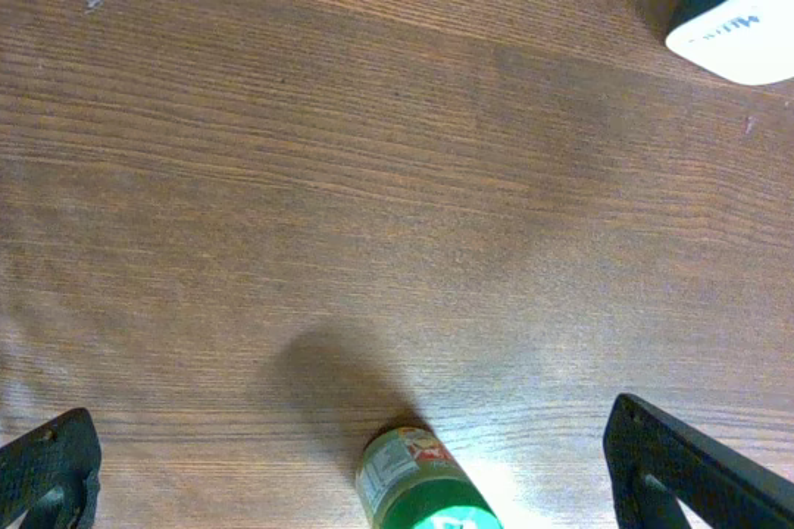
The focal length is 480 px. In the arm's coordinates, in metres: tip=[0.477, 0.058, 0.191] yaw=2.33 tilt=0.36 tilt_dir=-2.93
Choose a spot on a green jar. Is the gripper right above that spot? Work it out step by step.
Green jar: at (419, 494)
Going straight down, the gripper lands at: (274, 271)
Gap right in the picture: about 0.073 m
Gap up in the picture: about -0.113 m
Picture right, in the arm's axes = (cos(yaw), sin(yaw)) = (cos(2.33), sin(2.33)) = (-0.688, 0.725)
Picture up, in the arm's axes = (-sin(yaw), cos(yaw)) = (-0.725, -0.688)
Move = gap right * picture right + gap up * picture up = 0.073 * (-0.688, 0.725) + (-0.113) * (-0.725, -0.688) = (0.032, 0.131) m
New position = tip + move = (0.477, 0.058) + (0.032, 0.131) = (0.509, 0.189) m
Distance to move = sqrt(0.032^2 + 0.131^2) = 0.135 m
Lined up (within 0.02 m)? 0.135 >= 0.02, so no
